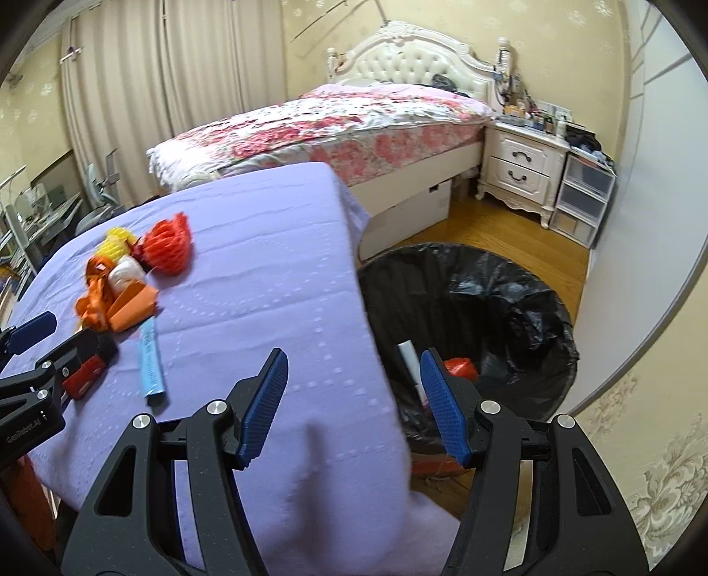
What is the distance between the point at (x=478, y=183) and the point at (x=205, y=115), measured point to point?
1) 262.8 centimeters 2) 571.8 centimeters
1
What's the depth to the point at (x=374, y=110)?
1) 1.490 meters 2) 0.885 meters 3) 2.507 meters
2
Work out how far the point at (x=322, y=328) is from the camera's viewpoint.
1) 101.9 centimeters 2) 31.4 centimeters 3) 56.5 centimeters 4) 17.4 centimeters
4
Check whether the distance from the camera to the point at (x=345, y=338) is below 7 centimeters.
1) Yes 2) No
2
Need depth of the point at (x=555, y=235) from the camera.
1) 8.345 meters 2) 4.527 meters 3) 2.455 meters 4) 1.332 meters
4
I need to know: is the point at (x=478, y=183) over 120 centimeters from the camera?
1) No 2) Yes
2
